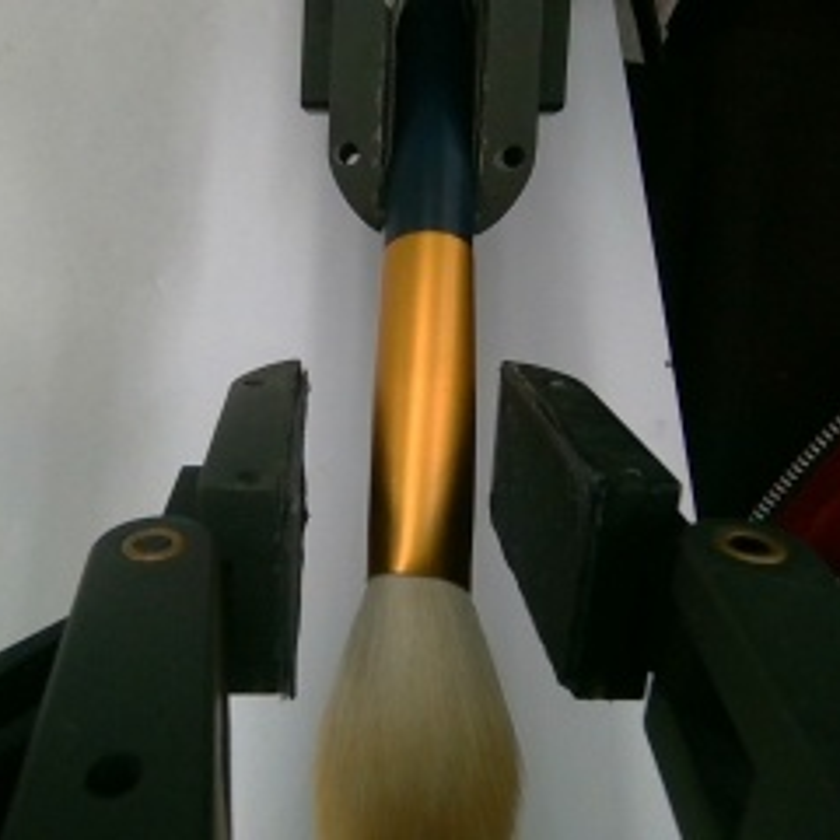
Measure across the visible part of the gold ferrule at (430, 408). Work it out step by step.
Actual span ≈ 1.3 cm
Endpoints: (376, 407), (474, 410)
Apparent span = √((474 - 376)² + (410 - 407)²) = 98 px
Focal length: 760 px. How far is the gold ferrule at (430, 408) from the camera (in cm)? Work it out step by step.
Depth = focal length · actual span / apparent span = 760 · 1.3 / 98 = 10.1 cm
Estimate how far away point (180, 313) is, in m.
0.205
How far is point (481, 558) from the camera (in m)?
0.198
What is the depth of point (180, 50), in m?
0.229
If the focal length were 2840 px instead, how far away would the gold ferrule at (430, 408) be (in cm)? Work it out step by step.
Depth = focal length · actual span / apparent span = 2840 · 1.3 / 98 = 37.7 cm
